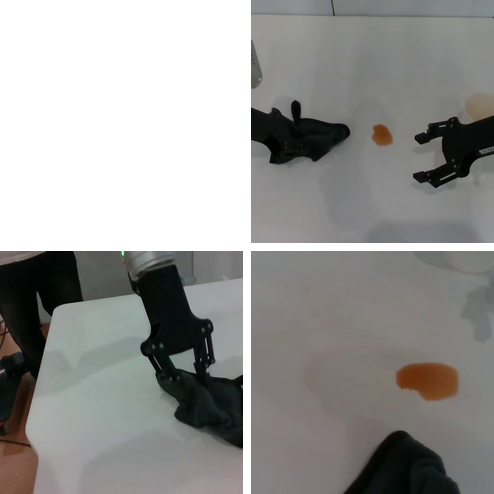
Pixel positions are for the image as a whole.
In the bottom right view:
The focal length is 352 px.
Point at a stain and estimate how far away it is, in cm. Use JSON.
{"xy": [428, 380], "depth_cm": 27.4}
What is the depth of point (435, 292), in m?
0.33
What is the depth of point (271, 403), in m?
0.26
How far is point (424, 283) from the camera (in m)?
0.34
